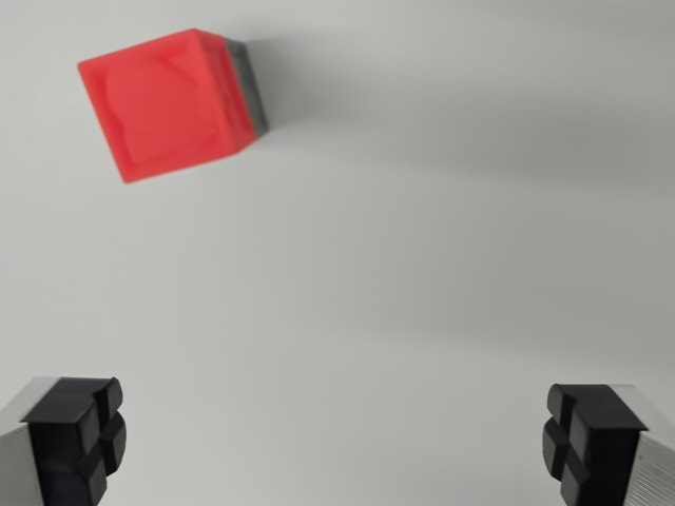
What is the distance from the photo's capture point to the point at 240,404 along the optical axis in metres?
0.400

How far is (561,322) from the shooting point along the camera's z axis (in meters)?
0.375

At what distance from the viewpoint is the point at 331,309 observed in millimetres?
375

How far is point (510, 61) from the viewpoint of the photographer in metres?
0.324

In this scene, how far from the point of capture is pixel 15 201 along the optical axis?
357 mm

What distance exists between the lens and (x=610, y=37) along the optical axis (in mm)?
318

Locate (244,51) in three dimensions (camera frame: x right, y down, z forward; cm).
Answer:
(-6.0, -12.0, 31.7)

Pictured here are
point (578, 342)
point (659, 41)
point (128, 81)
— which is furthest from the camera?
point (578, 342)

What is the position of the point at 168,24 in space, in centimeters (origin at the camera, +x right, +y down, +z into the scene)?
(-10.6, -13.7, 32.1)

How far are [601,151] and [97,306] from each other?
1.158 ft

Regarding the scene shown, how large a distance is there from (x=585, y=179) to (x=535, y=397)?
16.2 cm

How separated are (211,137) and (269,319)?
172mm

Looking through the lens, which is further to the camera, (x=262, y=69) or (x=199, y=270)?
(x=199, y=270)

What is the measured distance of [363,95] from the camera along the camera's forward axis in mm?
331

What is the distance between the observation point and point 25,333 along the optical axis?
0.386 meters

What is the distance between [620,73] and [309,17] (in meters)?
0.190

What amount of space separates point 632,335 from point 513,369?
8.5cm

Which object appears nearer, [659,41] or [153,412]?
[659,41]

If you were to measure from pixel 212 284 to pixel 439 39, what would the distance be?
21.6cm

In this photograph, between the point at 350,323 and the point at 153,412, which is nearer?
the point at 350,323

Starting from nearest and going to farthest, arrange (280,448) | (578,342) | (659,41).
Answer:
(659,41) → (578,342) → (280,448)

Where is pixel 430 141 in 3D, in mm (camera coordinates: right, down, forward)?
(54, -72, 339)

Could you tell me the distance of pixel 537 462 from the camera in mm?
410
